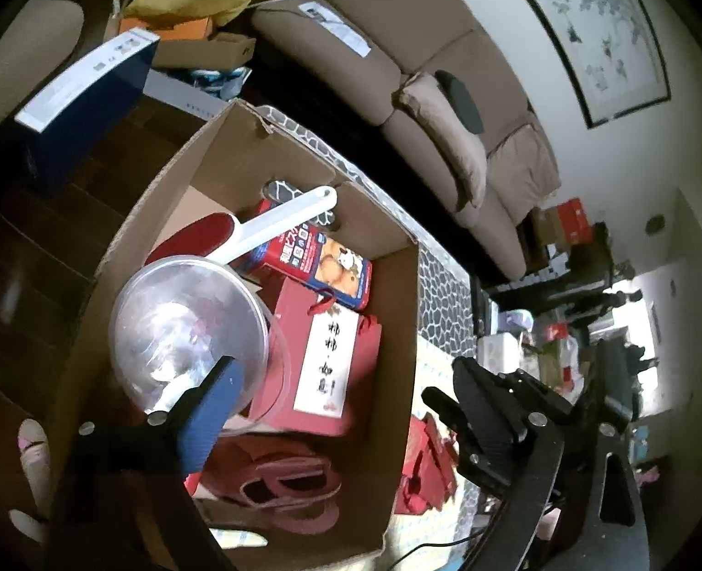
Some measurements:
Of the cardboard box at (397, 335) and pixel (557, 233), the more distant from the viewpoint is pixel (557, 233).
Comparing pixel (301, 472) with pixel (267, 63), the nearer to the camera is pixel (301, 472).
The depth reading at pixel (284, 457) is 21 cm.
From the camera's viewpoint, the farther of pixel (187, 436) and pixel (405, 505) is pixel (405, 505).
